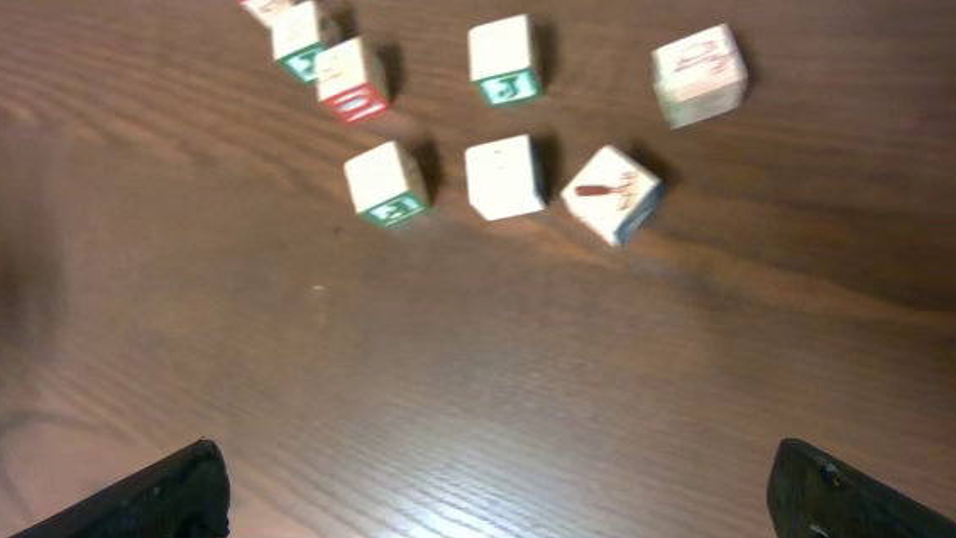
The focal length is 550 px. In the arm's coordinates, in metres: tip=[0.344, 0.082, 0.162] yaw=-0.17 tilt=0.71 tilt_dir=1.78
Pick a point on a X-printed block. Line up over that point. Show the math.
X-printed block: at (383, 173)
Spot straight below the gripper: (600, 442)
Error right in the picture ≈ -0.100 m
Error up in the picture ≈ 0.131 m
Picture right, in the arm's axes = (cos(yaw), sin(yaw)) = (cos(-0.17), sin(-0.17)) = (0.986, -0.169)
Picture up, in the arm's axes = (-sin(yaw), cos(yaw)) = (0.169, 0.986)
Move = error right * picture right + error up * picture up = -0.100 * (0.986, -0.169) + 0.131 * (0.169, 0.986) = (-0.076, 0.146) m
Goal = tip + move = (0.344, 0.082) + (-0.076, 0.146) = (0.268, 0.228) m
Length of the move = sqrt((-0.076)^2 + 0.146^2) = 0.165 m
Lined up before moving (within 0.02 m)? 0.165 >= 0.02, so no
